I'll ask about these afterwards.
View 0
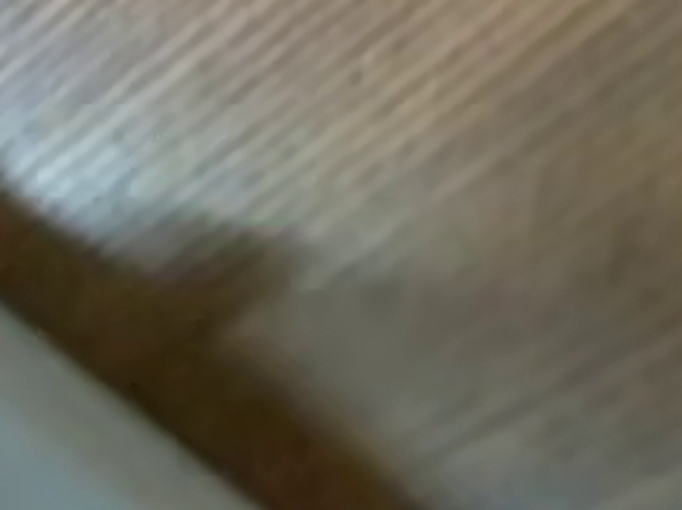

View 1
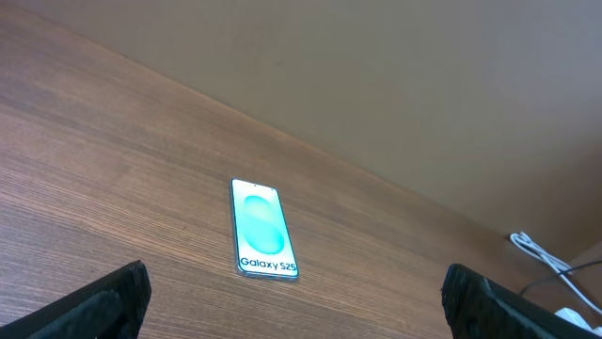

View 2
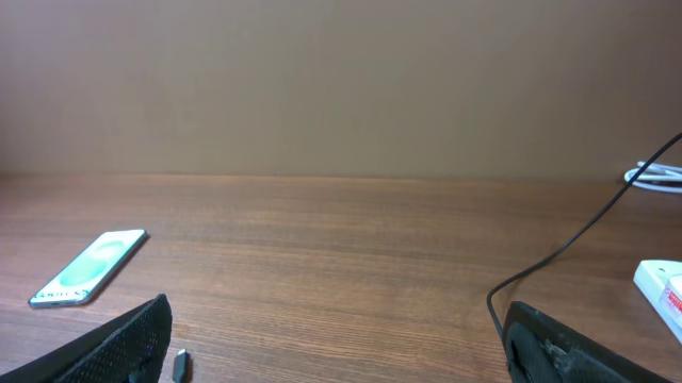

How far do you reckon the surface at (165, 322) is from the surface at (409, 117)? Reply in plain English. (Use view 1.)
Best guess: 555 mm.
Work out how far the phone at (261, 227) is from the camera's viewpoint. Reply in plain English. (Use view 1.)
356 mm or so.
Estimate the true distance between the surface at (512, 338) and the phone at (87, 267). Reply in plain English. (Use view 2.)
Close to 495 mm.
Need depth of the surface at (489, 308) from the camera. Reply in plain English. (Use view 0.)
Roughly 109 mm from the viewpoint.
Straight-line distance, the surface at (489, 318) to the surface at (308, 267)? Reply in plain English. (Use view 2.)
Roughly 198 mm.
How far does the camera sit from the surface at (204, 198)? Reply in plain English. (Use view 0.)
Close to 117 mm.
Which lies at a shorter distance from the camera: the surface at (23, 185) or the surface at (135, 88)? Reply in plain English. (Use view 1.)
The surface at (23, 185), I think.
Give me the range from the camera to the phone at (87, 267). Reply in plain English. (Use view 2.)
The depth is 427 mm.
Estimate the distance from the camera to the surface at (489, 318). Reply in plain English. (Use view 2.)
The camera is 318 mm from the surface at (489, 318).
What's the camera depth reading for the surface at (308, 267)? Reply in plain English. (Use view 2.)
It's 408 mm away.
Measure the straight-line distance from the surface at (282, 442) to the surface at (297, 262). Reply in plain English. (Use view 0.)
About 23 mm, straight-line.
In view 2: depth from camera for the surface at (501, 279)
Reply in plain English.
Roughly 362 mm from the viewpoint.
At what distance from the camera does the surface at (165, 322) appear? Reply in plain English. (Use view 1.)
It's about 231 mm away.
